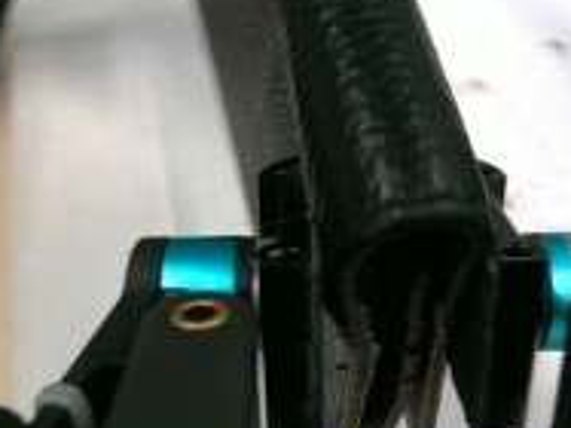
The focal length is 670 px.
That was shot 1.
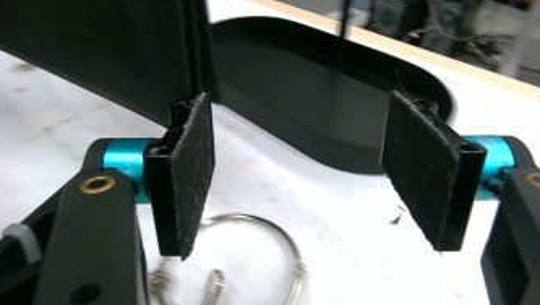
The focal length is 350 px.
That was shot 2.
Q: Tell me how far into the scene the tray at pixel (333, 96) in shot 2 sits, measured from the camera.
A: around 36.1 cm
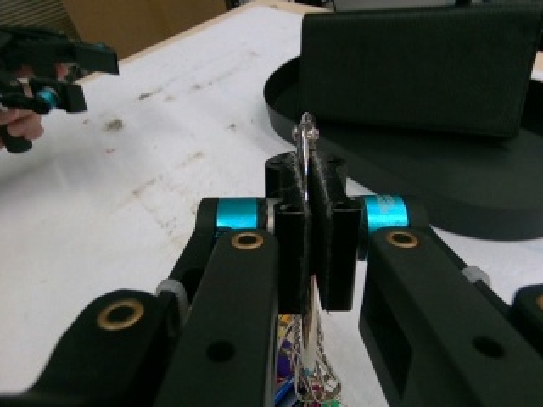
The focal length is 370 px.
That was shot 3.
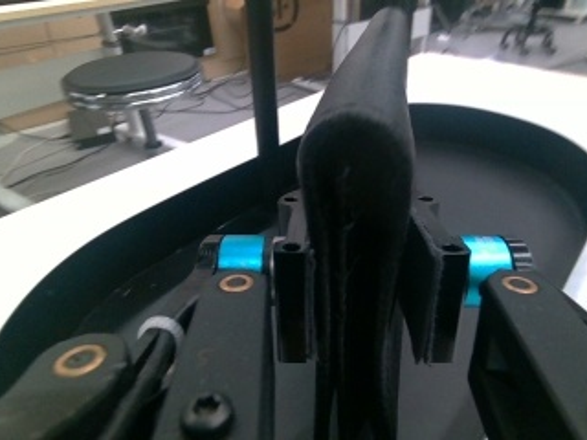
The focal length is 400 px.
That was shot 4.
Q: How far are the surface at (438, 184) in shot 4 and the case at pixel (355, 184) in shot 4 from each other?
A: around 18.7 cm
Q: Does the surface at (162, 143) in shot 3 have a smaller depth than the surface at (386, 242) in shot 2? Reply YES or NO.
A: NO
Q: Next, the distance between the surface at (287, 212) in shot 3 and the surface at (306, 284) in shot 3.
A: around 1.9 cm
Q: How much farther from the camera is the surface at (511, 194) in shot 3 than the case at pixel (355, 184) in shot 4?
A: 17.8 cm
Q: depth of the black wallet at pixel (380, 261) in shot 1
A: around 8.4 cm
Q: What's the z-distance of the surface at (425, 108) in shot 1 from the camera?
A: around 8.8 cm
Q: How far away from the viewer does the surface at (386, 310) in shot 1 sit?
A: around 8.8 cm
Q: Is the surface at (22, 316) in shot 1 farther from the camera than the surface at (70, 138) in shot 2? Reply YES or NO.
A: NO
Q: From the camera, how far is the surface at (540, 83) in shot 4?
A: around 39.2 cm
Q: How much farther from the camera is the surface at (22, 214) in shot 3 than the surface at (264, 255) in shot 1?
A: 26.2 cm
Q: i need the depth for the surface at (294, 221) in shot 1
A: around 9.6 cm
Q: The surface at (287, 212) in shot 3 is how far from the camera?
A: around 8.7 cm
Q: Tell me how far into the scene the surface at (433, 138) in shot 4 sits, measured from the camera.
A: around 27.7 cm
